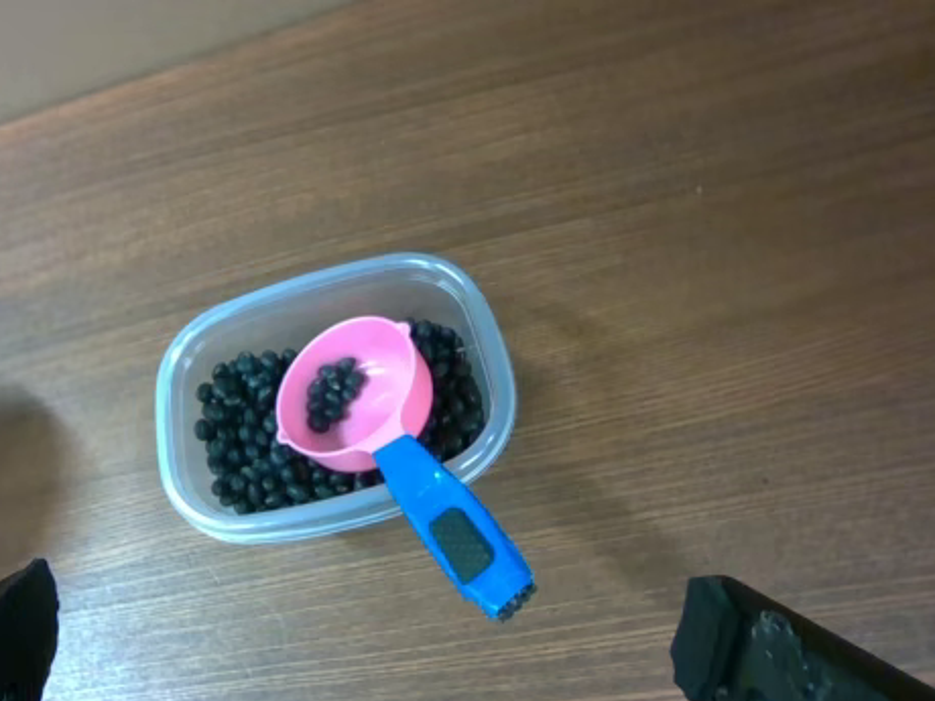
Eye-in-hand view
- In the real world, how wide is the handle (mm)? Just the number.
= 24
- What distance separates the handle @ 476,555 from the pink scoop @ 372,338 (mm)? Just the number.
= 129
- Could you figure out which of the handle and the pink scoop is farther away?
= pink scoop
